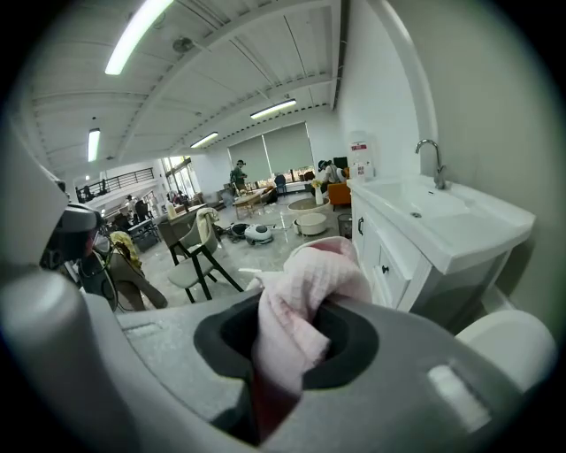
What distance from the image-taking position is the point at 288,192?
18.863 feet

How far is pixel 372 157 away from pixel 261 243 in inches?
84.56

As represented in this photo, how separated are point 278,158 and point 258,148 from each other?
925 mm

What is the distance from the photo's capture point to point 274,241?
2.108 meters

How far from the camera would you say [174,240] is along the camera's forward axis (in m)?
1.754

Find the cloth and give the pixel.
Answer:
[305,283]

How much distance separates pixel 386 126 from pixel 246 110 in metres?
3.648

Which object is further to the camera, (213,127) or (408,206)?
(213,127)

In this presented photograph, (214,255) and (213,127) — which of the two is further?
(213,127)

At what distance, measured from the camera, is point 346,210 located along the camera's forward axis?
2.724 meters

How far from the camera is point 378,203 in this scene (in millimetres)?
495

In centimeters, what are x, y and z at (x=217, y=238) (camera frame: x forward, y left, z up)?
(255.0, 137.0, -32.9)

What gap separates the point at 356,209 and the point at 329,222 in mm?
1363

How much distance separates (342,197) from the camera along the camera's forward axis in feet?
8.592

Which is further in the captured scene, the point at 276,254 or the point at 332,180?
the point at 332,180

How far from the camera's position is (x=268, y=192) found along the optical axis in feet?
16.374

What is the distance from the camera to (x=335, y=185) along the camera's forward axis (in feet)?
8.420

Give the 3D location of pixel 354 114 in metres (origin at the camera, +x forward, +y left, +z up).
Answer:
(2.001, -1.335, 2.086)
